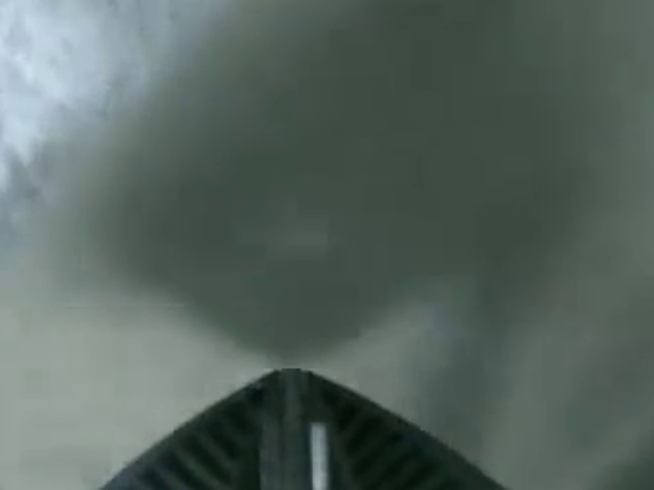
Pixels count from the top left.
[INFO] the olive shirt located at <552, 168> depth value (mm): 121
[INFO] range the olive shirt located at <552, 168> to pixel <176, 332> (mm): 60
[INFO] pixel <176, 332> depth (from camera) (mm): 130
